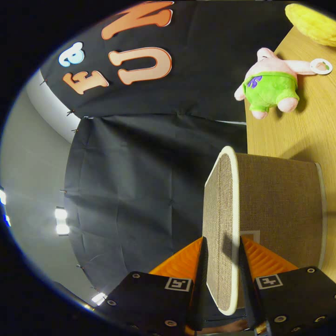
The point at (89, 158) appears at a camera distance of 1118mm.
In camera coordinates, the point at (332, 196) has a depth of 129mm.
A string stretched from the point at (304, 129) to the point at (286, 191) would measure 193mm.
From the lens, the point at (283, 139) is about 304mm away.
